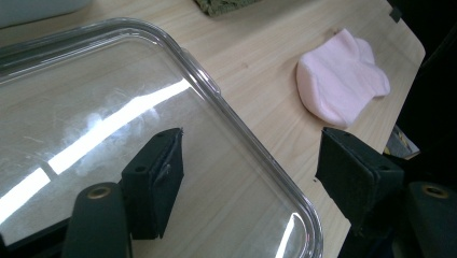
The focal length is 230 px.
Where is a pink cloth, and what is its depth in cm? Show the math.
Position in the image: (342, 80)
Edges: (319, 47), (359, 111)
Span in pixels = √((359 - 319)² + (111 - 47)²) = 75 px
Actual span ≈ 8.0 cm
Depth = focal length × actual span / span in pixels = 230 × 8.0 / 75 = 24.5 cm
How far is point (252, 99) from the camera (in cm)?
18.3
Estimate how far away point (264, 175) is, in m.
0.16
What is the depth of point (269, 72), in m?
0.20
